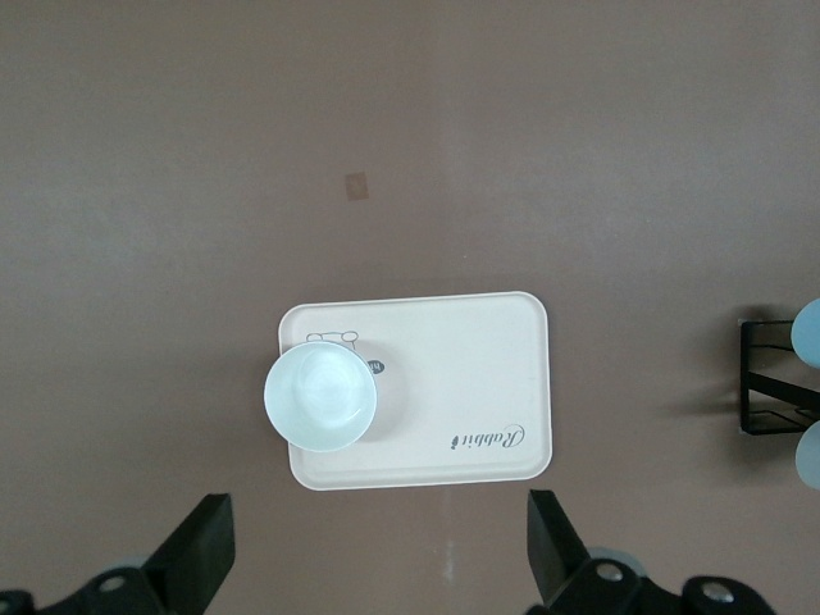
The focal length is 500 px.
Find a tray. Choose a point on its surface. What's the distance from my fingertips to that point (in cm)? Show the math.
Where the fingertips would meet: pixel (382, 500), depth: about 16.4 cm
Tray: pixel (474, 372), depth: about 57.5 cm
Forward = object depth - fingertip depth = 57.5 - 16.4 = 41.1 cm
Right of the fingertips: about 8.0 cm
Down from the fingertips: about 0.6 cm
Total distance = sqrt(forward^2 + right^2 + down^2) = sqrt(41.1^2 + 8.0^2 + 0.6^2) = 41.9 cm
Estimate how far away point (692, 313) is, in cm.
56.6
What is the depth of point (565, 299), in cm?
56.8
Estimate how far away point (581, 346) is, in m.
0.57
